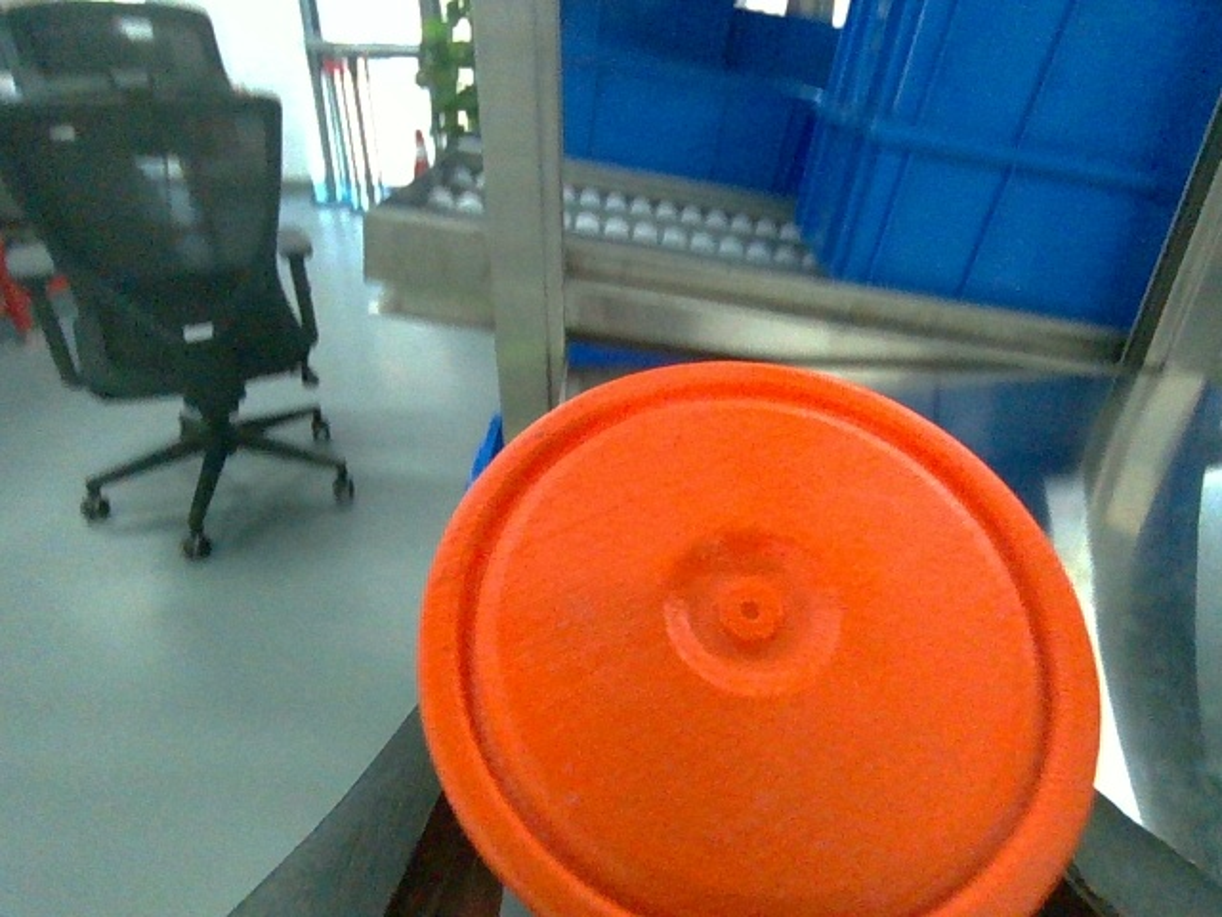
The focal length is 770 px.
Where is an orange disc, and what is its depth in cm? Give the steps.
Position in the image: (757, 660)
Opposite edges: (422, 639), (1087, 639)
Apparent span = 1087 - 422 = 665 px
Real span: about 5.5 cm
Depth = focal length * real span / apparent span = 770 * 5.5 / 665 = 6.4 cm
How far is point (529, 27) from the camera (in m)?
0.595
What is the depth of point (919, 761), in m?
0.062
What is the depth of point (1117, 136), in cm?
72.6
